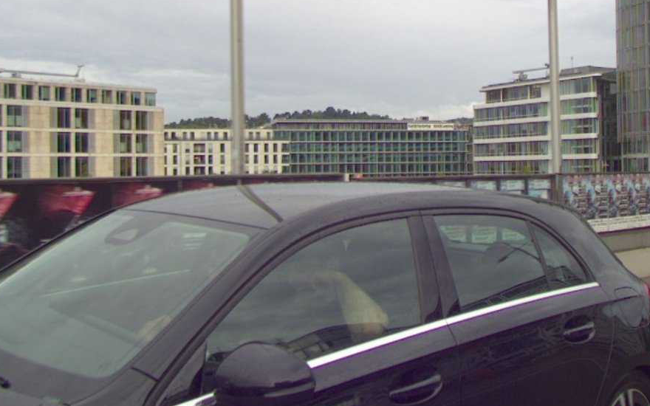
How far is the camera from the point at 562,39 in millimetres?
11052

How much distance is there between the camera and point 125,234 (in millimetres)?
3174

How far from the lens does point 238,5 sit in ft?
23.9

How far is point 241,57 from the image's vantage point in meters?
7.37

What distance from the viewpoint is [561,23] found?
11061 millimetres

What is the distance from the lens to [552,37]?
1104 cm

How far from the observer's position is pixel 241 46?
7365mm

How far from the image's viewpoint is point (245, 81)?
24.2ft

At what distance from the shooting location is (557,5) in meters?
11.1
